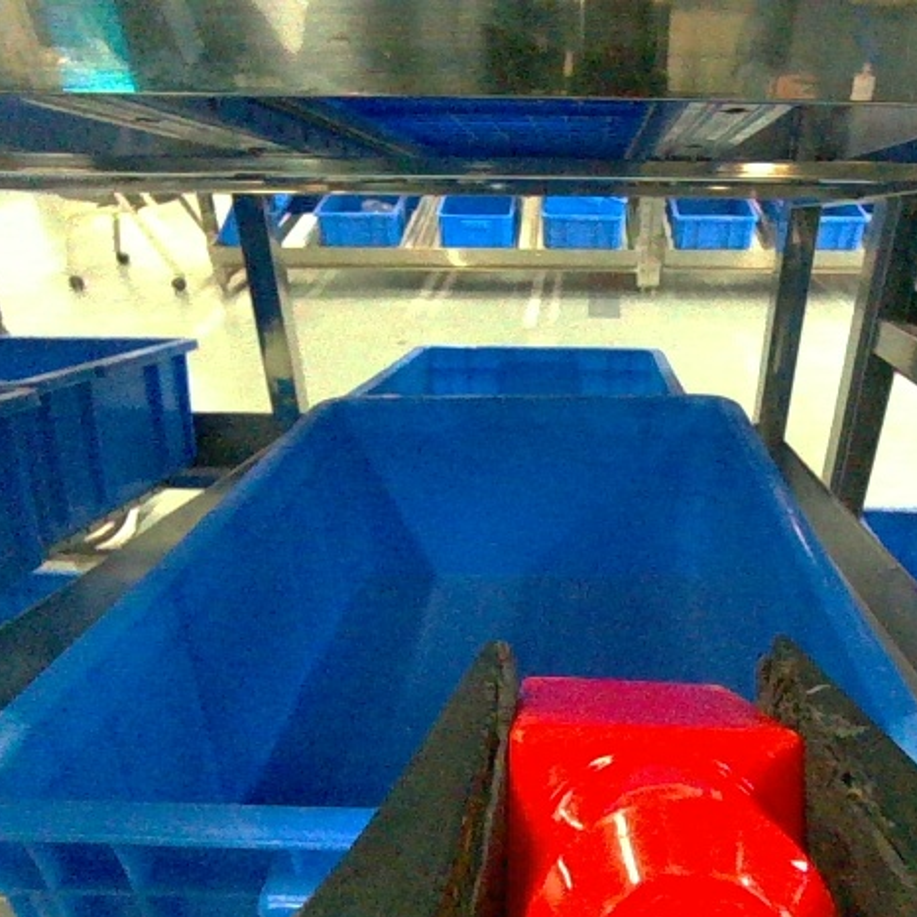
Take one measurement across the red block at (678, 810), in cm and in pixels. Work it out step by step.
Actual size ≈ 2.9 cm
Opposite edges: (510, 810), (801, 810)
Apparent size = 801 − 510 = 291 px
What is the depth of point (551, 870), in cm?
6.9
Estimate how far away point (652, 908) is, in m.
0.063
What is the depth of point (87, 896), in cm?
25.2
